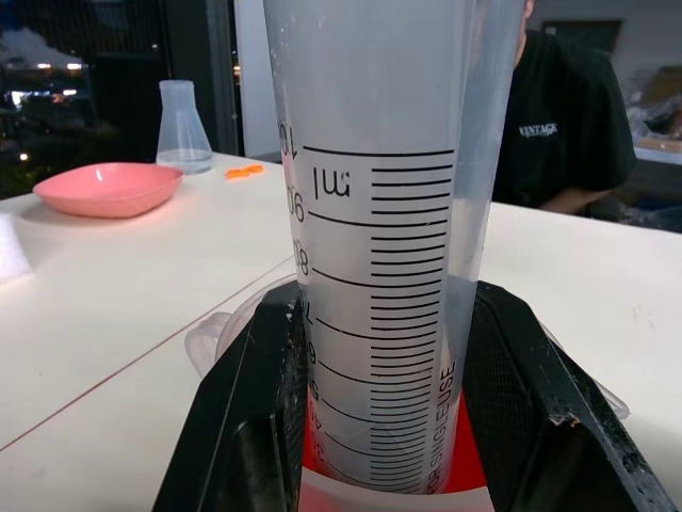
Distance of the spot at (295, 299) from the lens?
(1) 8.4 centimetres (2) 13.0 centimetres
(1)
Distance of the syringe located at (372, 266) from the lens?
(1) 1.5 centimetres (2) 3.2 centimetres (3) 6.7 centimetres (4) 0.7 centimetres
(3)
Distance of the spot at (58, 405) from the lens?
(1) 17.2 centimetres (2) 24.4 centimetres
(2)
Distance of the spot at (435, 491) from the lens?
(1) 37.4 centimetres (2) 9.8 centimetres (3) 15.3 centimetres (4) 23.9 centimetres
(2)
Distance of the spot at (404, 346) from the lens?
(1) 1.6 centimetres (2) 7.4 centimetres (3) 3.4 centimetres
(2)
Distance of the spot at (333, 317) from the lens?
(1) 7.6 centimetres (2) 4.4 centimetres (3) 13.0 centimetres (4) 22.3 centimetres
(1)
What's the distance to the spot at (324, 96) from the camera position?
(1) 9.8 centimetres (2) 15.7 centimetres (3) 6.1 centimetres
(3)
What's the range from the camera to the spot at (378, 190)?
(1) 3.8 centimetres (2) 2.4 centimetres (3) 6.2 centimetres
(3)
